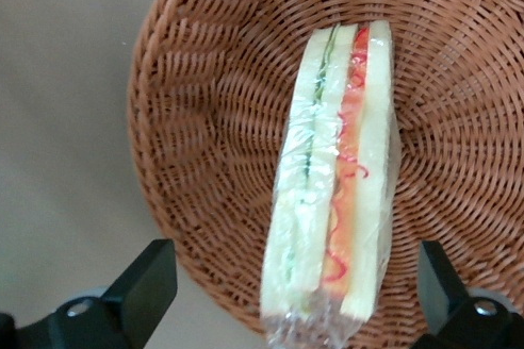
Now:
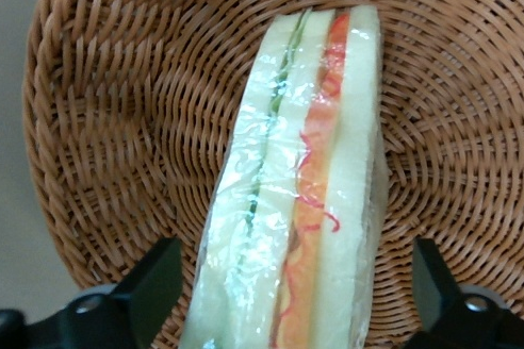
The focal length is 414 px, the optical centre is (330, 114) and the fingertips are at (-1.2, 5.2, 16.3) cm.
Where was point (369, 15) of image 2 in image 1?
[383, 27]
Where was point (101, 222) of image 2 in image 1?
[181, 192]
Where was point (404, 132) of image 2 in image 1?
[412, 114]
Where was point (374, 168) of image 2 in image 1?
[390, 136]
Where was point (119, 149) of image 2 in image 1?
[192, 136]
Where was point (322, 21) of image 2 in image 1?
[348, 33]
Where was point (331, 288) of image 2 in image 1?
[365, 213]
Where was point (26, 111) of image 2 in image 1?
[130, 106]
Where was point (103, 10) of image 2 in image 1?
[187, 30]
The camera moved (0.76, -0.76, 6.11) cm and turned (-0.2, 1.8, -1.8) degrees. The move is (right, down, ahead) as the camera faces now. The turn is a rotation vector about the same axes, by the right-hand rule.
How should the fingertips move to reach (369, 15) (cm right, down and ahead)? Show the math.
In image 1: (383, 27)
Lens distortion: small, but there's too little parallax to triangulate reliably
Estimated depth: about 16.2 cm
Right of the camera = (x - centre x) * depth / focal length = (369 - 330) * 16.2 / 414 = 1.5 cm
Down from the camera = (y - centre y) * depth / focal length = (15 - 114) * 16.2 / 414 = -3.9 cm
Offset = (right, down, depth) - fingertips = (1.5, -3.9, 16.2) - (-1.2, 5.2, 16.3) = (2.7, -9.1, -0.1) cm
Between the fingers? no
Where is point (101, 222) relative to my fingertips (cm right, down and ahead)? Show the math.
In image 1: (181, 192)
Lens distortion: small
Corrected for the turn = (181, 192) rotated by (0.2, -1.8, 1.8) degrees = (164, 186)
Disparity in x = 164 - 101 = 63 px
Pixels from centre = 164 - 330 = -166 px
Depth = (focal length * move right - pixels from centre * move ahead) / disparity = (414 * 0.76 - (-166) * 6.11) / 63 = (314.64 - (-1014.26)) / 63 = 1328.9 / 63 = 21.1 cm
Right of the camera = (x - centre x) * depth / focal length = (101 - 330) * 21.1 / 414 = -11.7 cm
Down from the camera = (y - centre y) * depth / focal length = (222 - 114) * 21.1 / 414 = 5.5 cm
Offset = (right, down, depth) - fingertips = (-11.7, 5.5, 21.1) - (-1.2, 5.2, 16.3) = (-10.5, 0.3, 4.8) cm
Between the fingers? no
